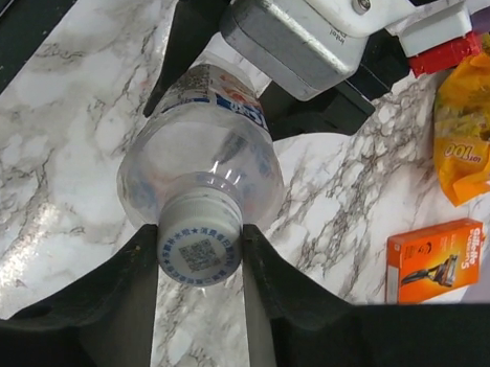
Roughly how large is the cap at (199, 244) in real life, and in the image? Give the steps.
Physical size ≈ 3.5 cm
Edges: (199, 187), (199, 285)
Size in the image = 285 − 187 = 98 px
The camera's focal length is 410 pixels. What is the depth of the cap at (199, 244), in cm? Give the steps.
Depth = focal length × physical size / size in the image = 410 × 3.5 / 98 = 14.6 cm
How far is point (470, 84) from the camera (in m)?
0.513
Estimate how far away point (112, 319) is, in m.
0.082
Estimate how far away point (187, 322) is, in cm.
45.5
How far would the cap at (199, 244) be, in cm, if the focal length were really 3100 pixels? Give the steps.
Depth = focal length × physical size / size in the image = 3100 × 3.5 / 98 = 110.7 cm
